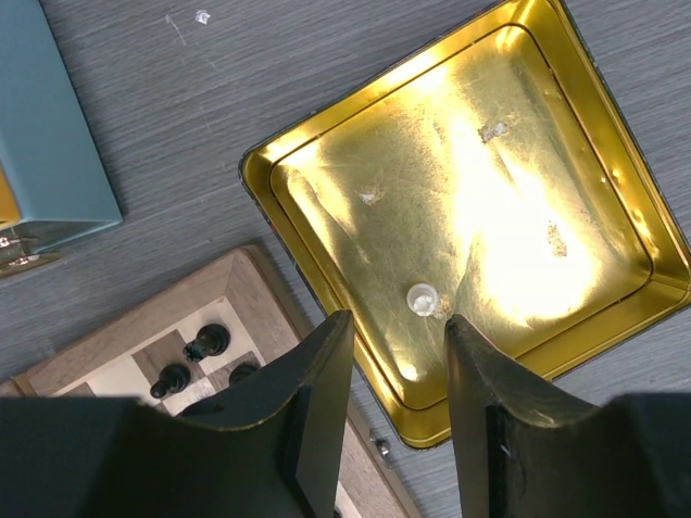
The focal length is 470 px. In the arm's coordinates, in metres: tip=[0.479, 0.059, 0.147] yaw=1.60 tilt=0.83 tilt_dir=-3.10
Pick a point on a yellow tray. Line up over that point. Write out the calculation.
Yellow tray: pixel (463, 184)
Spot straight below the gripper: (401, 286)
Offset right in the image ≈ 0.035 m
Offset up in the image ≈ 0.059 m
Image right, in the arm's axes = (cos(yaw), sin(yaw)) = (cos(1.60), sin(1.60)) = (-0.029, 1.000)
Image up, in the arm's axes = (-sin(yaw), cos(yaw)) = (-1.000, -0.029)
Move = offset right × image right + offset up × image up = 0.035 × (-0.029, 1.000) + 0.059 × (-1.000, -0.029) = (-0.060, 0.033) m
Target = tip + move = (0.479, 0.059) + (-0.060, 0.033) = (0.419, 0.092) m
Distance to move = √((-0.060)² + 0.033²) = 0.068 m
Lined up already (within 0.02 m)? 0.068 ≥ 0.02, so no
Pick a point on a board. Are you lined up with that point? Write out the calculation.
Board: pixel (108, 366)
Spot straight below the gripper: (401, 286)
Offset right in the image ≈ -0.162 m
Offset up in the image ≈ -0.042 m
Image right, in the arm's axes = (cos(yaw), sin(yaw)) = (cos(1.60), sin(1.60)) = (-0.029, 1.000)
Image up, in the arm's axes = (-sin(yaw), cos(yaw)) = (-1.000, -0.029)
Move = offset right × image right + offset up × image up = -0.162 × (-0.029, 1.000) + (-0.042) × (-1.000, -0.029) = (0.047, -0.161) m
Target = tip + move = (0.479, 0.059) + (0.047, -0.161) = (0.526, -0.102) m
Distance to move = √(0.047² + (-0.161)²) = 0.168 m
Lined up (within 0.02 m)? 0.168 ≥ 0.02, so no
